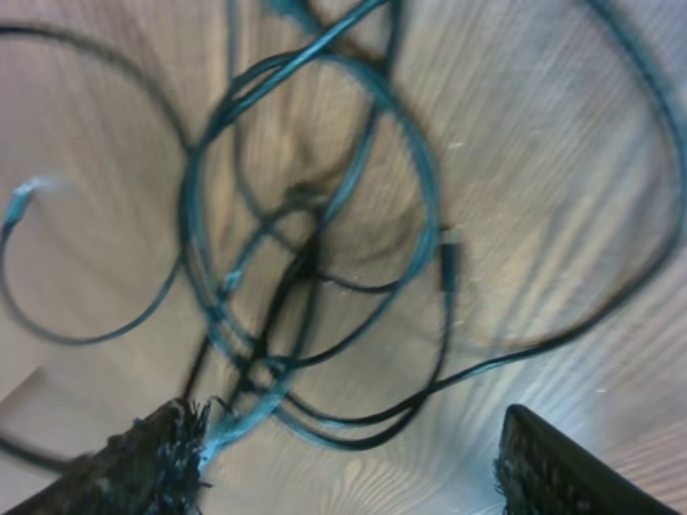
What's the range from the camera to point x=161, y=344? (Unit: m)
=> Approximately 0.491 meters
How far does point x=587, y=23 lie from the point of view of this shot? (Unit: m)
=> Approximately 0.139 meters
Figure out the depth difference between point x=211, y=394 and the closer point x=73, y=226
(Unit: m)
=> Approximately 0.138 meters
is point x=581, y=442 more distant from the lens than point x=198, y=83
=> Yes
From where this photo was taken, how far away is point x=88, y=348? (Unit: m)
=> Approximately 0.627 meters
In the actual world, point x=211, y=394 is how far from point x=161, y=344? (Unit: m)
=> Approximately 0.085 meters
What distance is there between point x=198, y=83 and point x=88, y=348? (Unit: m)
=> Approximately 0.526 meters
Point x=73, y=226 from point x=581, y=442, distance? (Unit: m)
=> Approximately 0.414 meters
